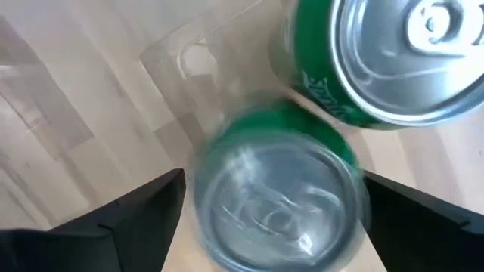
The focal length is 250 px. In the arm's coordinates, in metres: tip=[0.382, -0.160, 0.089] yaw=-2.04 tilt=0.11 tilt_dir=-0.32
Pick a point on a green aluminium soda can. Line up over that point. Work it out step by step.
Green aluminium soda can: pixel (281, 198)
Going straight down, the gripper lands at: (270, 178)
Offset right in the picture ~ 0.002 m
Offset up in the picture ~ 0.003 m
Picture right, in the arm's axes = (cos(yaw), sin(yaw)) = (cos(-2.04), sin(-2.04)) = (-0.452, -0.892)
Picture up, in the arm's axes = (-sin(yaw), cos(yaw)) = (0.892, -0.452)
Move = offset right * picture right + offset up * picture up = 0.002 * (-0.452, -0.892) + 0.003 * (0.892, -0.452) = (0.002, -0.003) m
New position = tip + move = (0.382, -0.160) + (0.002, -0.003) = (0.384, -0.163) m
Length of the move = sqrt(0.002**2 + (-0.003)**2) = 0.004 m
Lined up already (within 0.02 m)? 0.004 < 0.02, so yes
